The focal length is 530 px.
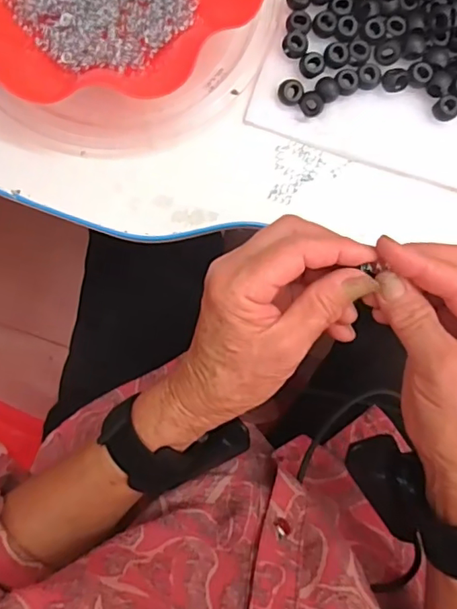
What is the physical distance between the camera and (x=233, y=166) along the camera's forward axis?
14.54 inches

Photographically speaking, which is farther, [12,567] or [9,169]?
[9,169]

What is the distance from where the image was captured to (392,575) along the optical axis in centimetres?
42.5

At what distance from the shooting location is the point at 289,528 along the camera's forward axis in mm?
367

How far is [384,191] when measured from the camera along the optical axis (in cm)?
37.6

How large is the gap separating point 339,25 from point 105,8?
163 millimetres

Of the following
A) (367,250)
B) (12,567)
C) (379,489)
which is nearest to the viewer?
(367,250)

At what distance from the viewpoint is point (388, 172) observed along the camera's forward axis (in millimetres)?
375

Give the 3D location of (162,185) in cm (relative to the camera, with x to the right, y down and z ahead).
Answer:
(-4.8, -8.8, 37.2)

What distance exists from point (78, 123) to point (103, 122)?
0.02m

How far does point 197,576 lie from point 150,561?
0.03m

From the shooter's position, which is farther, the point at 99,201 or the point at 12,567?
the point at 99,201

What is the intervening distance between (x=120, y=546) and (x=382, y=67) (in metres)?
0.35

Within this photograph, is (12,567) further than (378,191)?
No

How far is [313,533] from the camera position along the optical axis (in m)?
0.36

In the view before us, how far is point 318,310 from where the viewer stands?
11.33 inches

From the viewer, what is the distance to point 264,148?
0.37 metres

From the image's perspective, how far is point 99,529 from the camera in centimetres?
33.3

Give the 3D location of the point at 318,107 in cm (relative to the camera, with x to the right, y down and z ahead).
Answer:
(6.3, -14.1, 36.0)

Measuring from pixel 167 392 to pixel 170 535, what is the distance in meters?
0.09

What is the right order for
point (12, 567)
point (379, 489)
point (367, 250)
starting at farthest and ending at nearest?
point (379, 489) → point (12, 567) → point (367, 250)

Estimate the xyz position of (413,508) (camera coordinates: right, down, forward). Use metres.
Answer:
(0.110, 0.119, 0.332)

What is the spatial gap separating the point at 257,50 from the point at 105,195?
0.494 ft
